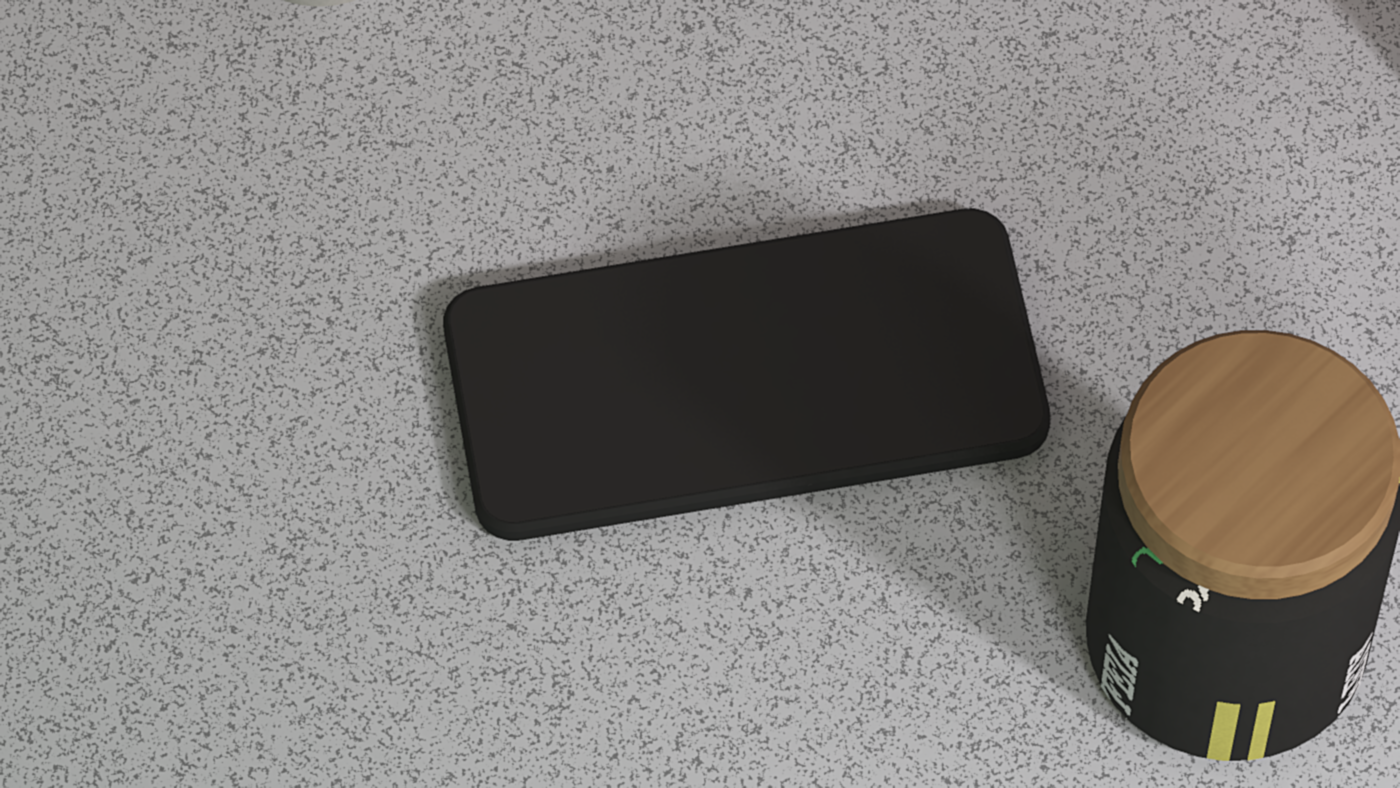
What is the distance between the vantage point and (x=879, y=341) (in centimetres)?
130.4

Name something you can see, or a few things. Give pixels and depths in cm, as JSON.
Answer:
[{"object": "jar", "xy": [1243, 545], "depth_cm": 116.8}]

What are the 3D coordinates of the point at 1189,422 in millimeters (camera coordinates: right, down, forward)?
(113, 7, 1183)

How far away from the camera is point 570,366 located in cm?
130.2

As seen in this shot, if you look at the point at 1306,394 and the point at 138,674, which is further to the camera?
the point at 138,674

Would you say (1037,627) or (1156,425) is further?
(1037,627)

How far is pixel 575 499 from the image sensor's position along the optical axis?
1284mm

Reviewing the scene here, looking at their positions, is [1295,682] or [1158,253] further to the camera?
[1158,253]

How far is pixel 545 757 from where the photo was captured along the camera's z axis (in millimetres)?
1260

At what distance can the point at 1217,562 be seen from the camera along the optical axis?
3.829ft

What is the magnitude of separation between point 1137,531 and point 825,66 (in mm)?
217

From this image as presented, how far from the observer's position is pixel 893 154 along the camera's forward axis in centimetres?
133.9

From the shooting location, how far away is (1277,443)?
3.873ft

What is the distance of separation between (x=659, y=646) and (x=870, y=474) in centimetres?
7.0

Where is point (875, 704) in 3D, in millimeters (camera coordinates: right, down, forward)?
(43, 77, 1266)

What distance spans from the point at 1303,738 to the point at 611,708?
0.170 m

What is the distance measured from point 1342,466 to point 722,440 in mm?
182

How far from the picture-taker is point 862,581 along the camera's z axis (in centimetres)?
128.1
